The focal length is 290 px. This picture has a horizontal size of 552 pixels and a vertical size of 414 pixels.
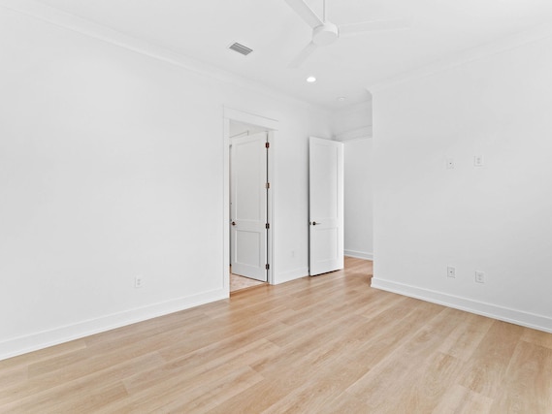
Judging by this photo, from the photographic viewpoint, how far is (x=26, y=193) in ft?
7.40

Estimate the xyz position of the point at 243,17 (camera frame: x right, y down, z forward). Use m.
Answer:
(-0.29, -1.66, 2.50)

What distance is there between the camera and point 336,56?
3.19 meters

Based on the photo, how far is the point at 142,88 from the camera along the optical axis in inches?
113

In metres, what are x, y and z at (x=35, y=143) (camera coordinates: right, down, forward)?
(-1.97, -0.52, 2.29)

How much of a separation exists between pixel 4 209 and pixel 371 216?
559cm

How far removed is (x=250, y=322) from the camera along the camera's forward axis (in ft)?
9.36

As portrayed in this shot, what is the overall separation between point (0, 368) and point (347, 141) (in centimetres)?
495

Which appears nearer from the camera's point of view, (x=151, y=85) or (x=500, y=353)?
(x=500, y=353)

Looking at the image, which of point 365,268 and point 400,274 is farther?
point 365,268

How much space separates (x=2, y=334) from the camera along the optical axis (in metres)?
2.17

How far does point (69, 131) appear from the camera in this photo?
2454 millimetres

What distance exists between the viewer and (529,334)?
2.60 m

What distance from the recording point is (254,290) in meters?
3.87

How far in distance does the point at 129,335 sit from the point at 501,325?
3.51 m

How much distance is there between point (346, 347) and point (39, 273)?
262 cm

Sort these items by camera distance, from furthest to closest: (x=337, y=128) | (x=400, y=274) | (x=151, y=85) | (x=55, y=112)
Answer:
(x=337, y=128)
(x=400, y=274)
(x=151, y=85)
(x=55, y=112)

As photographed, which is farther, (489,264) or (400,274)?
(400,274)

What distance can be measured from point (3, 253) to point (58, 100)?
1.32 m

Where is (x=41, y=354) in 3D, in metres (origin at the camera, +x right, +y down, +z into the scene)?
(-1.86, 1.17, 2.23)

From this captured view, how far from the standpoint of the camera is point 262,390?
182 centimetres

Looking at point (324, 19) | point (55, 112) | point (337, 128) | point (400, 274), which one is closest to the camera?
point (324, 19)

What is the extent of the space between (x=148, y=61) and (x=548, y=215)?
4.16m
